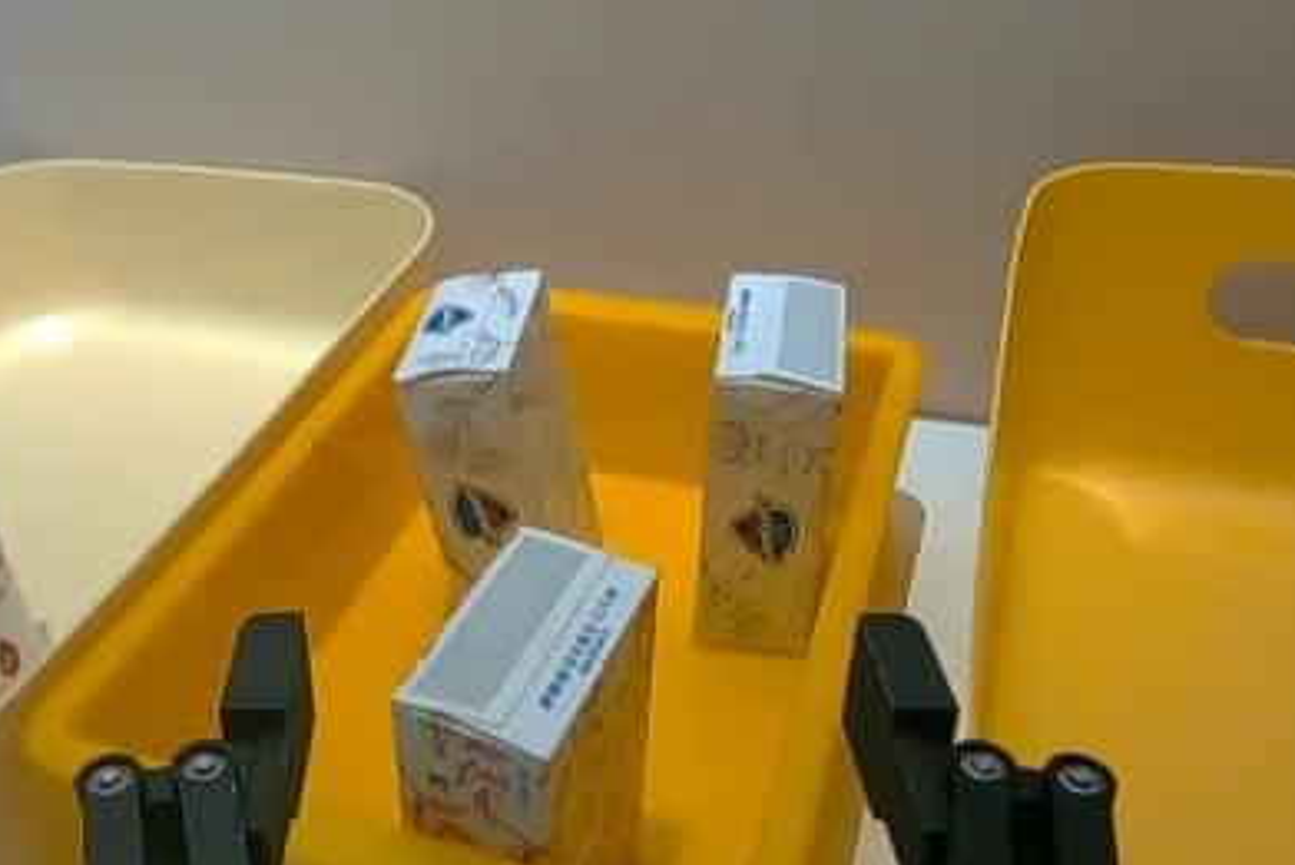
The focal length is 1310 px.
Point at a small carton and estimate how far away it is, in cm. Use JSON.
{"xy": [521, 717], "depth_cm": 25.3}
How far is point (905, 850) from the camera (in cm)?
15.4
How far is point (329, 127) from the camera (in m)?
0.54
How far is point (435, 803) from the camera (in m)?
0.27
